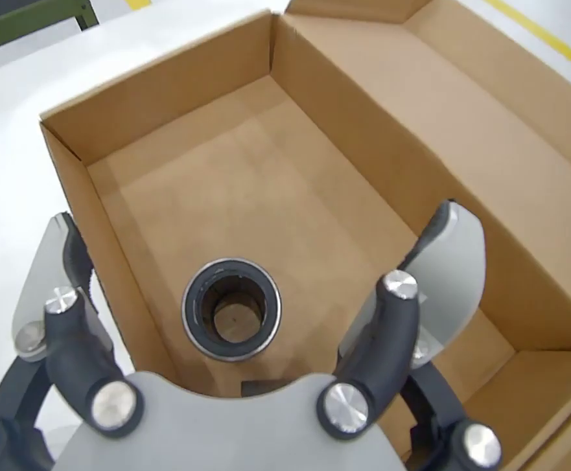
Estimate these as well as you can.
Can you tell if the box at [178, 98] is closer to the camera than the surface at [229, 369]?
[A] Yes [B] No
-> B
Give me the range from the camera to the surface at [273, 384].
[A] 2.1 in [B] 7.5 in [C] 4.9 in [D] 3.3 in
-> B
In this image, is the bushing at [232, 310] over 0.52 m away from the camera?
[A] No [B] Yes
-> A
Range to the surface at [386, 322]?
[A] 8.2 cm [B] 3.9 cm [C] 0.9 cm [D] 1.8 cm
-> A
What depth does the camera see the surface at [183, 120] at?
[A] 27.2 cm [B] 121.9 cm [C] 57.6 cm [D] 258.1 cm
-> A
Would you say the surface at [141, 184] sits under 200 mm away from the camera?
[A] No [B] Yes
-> A
